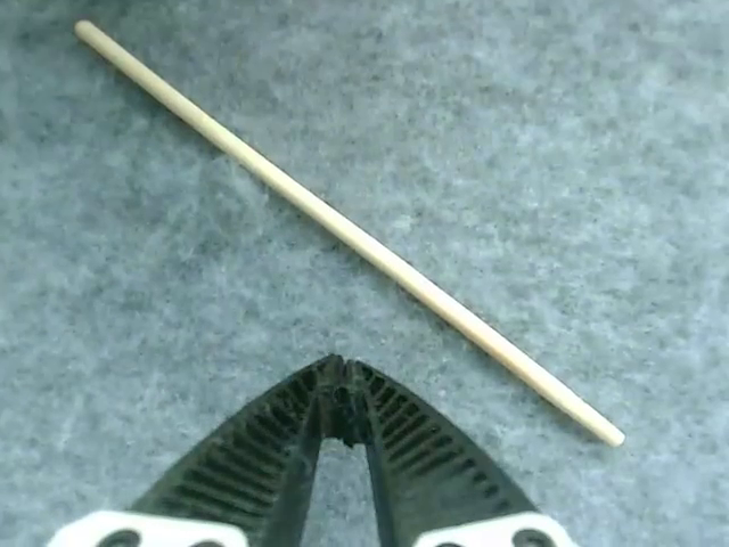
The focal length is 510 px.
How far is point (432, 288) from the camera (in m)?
0.140
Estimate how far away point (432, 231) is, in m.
0.144
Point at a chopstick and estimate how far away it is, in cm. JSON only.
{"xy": [342, 228], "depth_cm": 14.3}
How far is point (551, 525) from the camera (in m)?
0.076
